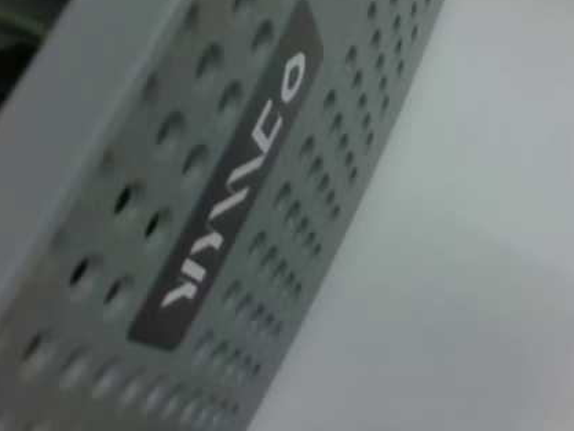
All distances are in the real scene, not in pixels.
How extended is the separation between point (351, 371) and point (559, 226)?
0.224 ft

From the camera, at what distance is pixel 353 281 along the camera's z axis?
229mm

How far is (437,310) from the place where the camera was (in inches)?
8.79

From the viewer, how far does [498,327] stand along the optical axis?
21.9 cm

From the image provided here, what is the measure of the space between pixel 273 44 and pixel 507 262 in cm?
12.6

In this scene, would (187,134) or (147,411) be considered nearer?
(187,134)

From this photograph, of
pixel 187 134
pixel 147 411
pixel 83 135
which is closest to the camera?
pixel 83 135

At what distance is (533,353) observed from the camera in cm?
21.6

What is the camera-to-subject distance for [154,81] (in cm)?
9.0

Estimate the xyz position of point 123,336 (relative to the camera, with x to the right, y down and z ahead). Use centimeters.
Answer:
(-2.2, 1.6, 11.4)

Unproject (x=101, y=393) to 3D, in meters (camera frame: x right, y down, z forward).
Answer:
(-0.025, 0.024, 0.116)

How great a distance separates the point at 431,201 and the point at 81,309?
0.15 metres

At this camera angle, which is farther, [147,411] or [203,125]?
[147,411]

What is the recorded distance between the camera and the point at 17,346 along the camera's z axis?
88 mm

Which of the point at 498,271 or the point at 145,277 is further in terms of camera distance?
the point at 498,271

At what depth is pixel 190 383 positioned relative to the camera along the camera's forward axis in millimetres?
150

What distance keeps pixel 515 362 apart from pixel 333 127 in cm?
8.8

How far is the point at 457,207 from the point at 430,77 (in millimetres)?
40

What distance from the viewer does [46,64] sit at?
3.05 inches

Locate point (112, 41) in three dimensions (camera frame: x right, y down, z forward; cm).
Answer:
(-1.6, -1.6, 7.7)

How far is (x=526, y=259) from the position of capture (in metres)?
0.22

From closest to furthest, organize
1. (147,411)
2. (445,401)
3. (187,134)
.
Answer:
(187,134)
(147,411)
(445,401)

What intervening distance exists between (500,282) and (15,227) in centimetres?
17.1
